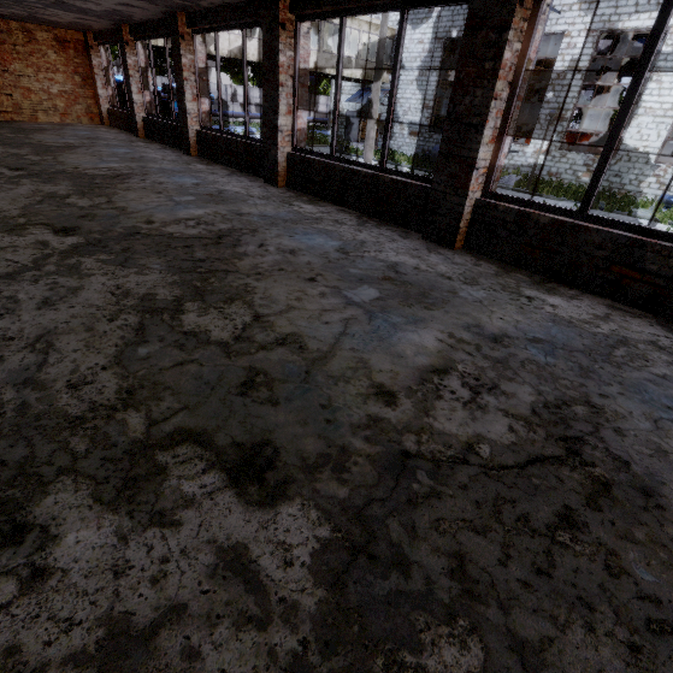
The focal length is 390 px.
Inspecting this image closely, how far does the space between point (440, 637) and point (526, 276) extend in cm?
439

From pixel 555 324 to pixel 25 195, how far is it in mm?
7548

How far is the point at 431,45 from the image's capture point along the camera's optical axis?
82.4 feet

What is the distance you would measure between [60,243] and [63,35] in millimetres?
16976

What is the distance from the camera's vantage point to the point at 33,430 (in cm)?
201

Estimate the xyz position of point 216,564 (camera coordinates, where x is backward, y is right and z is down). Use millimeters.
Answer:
(-1517, -482, 911)

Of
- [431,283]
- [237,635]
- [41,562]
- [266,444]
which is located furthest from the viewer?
[431,283]

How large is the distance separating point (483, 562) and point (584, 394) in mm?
1704

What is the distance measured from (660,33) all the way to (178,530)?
218 inches

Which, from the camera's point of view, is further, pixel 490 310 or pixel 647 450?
pixel 490 310

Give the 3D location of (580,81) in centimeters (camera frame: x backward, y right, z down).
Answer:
(-1980, 1231, -1284)

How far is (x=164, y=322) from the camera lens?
3090mm

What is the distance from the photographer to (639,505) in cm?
196

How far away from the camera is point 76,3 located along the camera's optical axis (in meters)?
9.75

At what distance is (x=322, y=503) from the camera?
1796 mm

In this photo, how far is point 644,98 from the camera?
59.6 ft

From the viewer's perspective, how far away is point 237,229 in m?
5.44

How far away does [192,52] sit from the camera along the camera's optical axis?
33.0 ft

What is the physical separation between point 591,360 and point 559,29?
24.7 metres

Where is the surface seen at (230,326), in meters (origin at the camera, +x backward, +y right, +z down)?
(-3.12, -0.86, -0.07)

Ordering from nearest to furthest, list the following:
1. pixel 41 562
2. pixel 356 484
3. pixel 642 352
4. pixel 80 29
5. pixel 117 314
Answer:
1. pixel 41 562
2. pixel 356 484
3. pixel 117 314
4. pixel 642 352
5. pixel 80 29

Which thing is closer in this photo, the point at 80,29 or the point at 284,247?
the point at 284,247

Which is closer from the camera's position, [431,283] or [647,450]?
[647,450]
